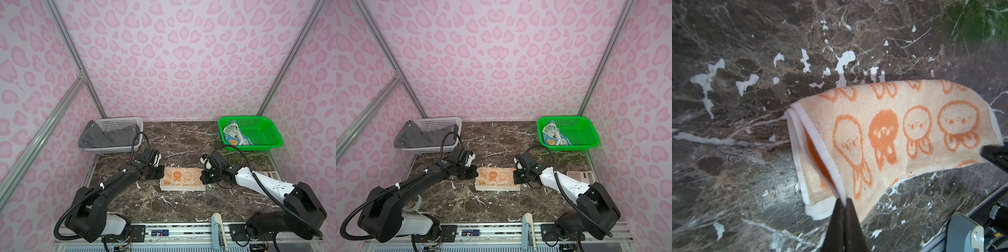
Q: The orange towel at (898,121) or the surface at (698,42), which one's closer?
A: The surface at (698,42).
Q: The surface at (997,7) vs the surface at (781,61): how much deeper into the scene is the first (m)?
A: 0.127 m.
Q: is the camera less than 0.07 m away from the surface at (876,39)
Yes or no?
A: No.
